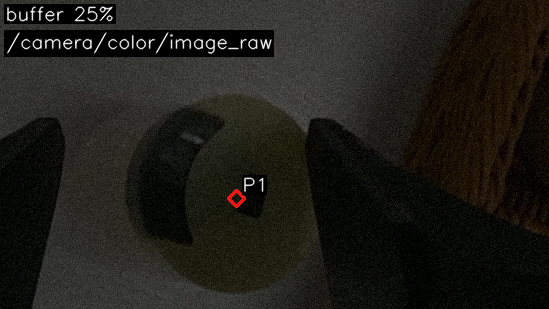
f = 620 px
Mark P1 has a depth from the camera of 149 millimetres.
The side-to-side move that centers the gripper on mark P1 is 13 millimetres to the right.
